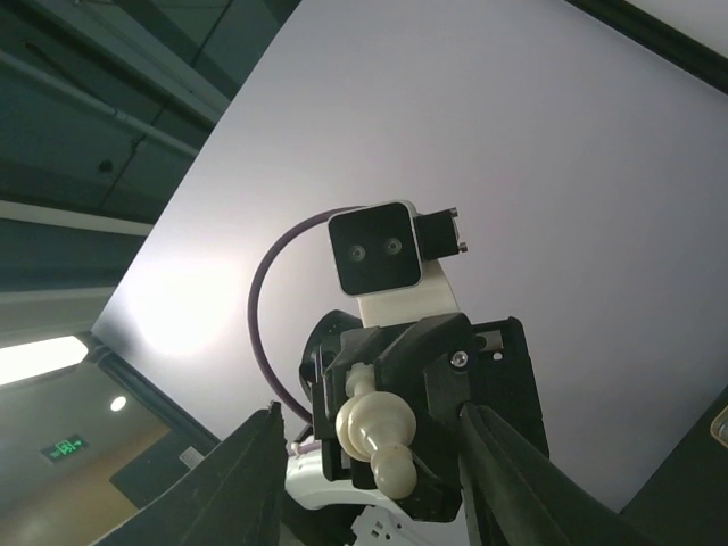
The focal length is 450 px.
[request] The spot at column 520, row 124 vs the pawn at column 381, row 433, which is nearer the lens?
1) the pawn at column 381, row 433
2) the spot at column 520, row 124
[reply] 1
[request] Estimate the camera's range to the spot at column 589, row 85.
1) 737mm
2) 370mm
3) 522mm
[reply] 1
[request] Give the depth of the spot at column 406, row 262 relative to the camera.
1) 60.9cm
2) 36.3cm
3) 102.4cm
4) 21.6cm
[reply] 4
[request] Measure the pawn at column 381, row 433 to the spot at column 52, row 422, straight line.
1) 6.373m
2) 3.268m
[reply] 2
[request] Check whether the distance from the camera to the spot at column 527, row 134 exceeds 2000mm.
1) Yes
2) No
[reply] 2
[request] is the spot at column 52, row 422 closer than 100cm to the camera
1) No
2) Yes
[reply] 1
